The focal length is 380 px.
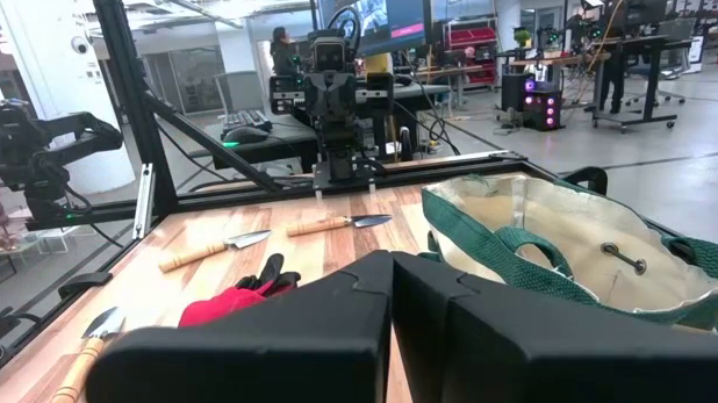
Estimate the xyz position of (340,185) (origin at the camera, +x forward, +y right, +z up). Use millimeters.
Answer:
(762, -36, 33)

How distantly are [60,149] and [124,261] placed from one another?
34.5 cm

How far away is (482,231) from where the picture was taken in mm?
209

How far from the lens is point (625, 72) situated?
4212mm

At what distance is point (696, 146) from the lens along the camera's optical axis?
11.192ft

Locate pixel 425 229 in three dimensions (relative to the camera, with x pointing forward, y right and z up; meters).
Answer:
(0.568, 0.100, -0.042)

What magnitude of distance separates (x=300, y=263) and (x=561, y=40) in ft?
16.568

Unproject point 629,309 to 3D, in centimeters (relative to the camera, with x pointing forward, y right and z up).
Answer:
(22.7, 16.2, -6.5)

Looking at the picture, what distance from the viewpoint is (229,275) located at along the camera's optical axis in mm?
498

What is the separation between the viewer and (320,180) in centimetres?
78.7

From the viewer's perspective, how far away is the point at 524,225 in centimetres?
30.3

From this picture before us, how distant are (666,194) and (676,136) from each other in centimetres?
171.7

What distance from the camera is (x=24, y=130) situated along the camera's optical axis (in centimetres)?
67.9

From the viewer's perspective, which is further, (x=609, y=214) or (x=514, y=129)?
(x=514, y=129)

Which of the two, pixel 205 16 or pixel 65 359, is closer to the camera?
pixel 65 359

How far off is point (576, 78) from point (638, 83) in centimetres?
71.9

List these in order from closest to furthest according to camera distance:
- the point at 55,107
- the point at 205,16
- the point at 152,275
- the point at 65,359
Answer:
the point at 65,359
the point at 152,275
the point at 55,107
the point at 205,16

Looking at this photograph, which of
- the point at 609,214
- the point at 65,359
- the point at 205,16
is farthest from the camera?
the point at 205,16

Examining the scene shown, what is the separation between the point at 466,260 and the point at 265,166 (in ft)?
3.003

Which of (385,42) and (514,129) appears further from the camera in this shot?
(514,129)

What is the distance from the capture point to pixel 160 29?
4.051 m

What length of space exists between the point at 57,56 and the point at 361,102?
382.5cm

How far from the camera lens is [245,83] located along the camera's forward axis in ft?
11.187
